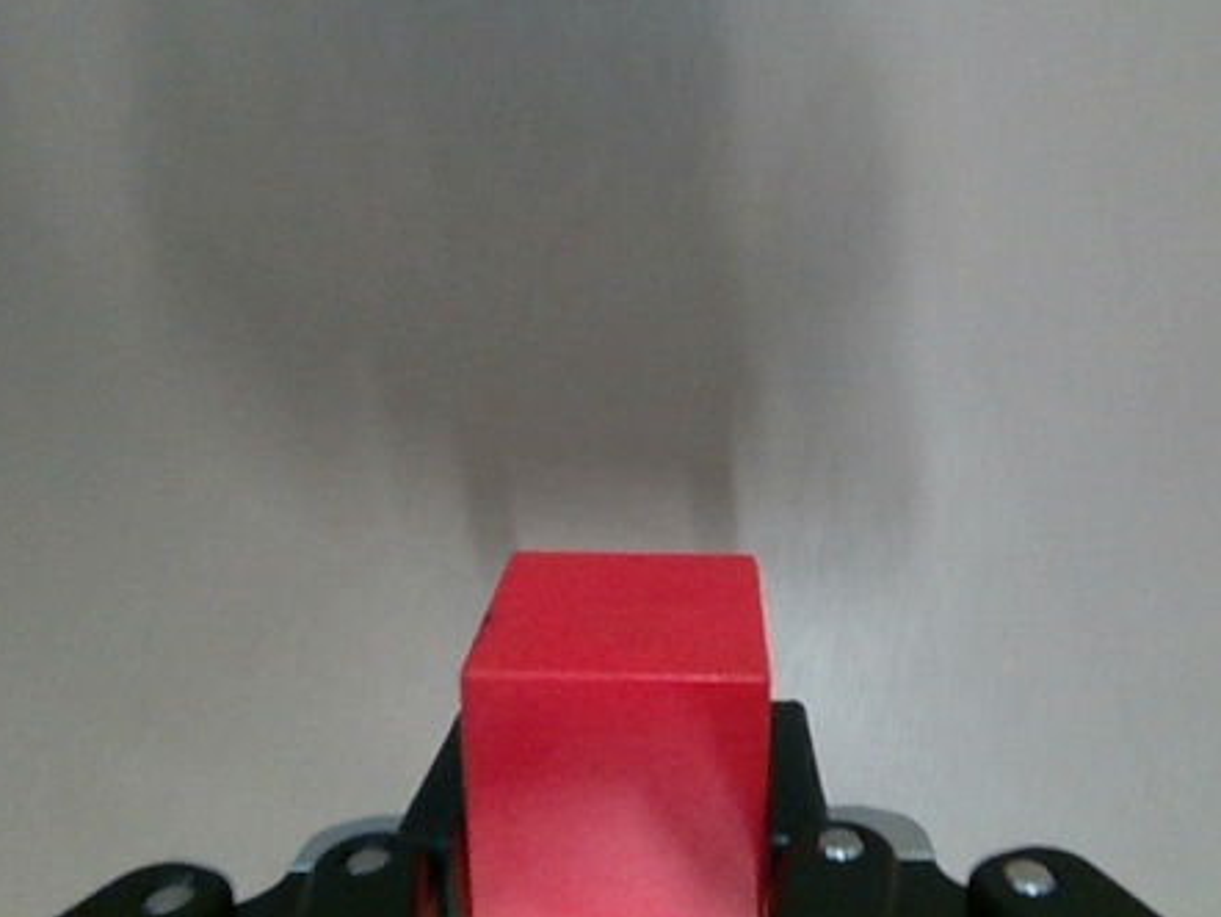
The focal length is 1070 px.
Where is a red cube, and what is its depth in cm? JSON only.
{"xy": [617, 691], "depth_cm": 12.2}
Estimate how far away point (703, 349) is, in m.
0.203
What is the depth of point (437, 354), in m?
0.203
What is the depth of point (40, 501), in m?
0.205
